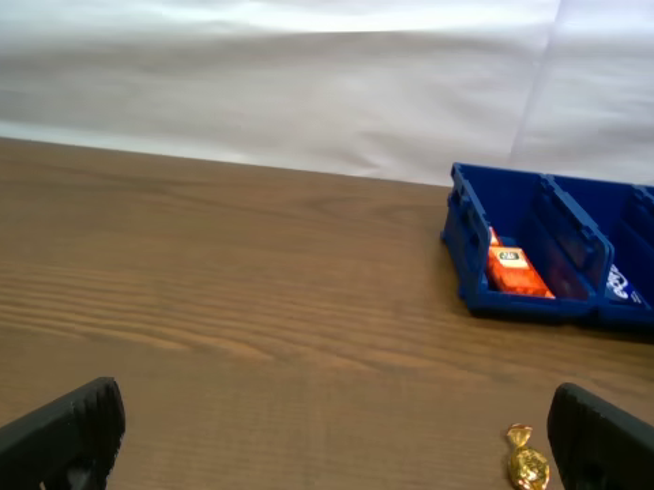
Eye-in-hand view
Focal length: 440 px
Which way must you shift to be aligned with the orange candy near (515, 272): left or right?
right

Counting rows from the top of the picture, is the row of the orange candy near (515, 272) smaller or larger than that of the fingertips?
Smaller

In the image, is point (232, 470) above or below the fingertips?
Below

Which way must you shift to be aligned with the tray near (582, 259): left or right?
right

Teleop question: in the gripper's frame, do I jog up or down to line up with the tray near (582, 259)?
down

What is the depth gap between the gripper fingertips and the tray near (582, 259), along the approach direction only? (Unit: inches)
10

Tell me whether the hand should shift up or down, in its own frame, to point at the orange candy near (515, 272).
down

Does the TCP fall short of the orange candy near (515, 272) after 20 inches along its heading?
No

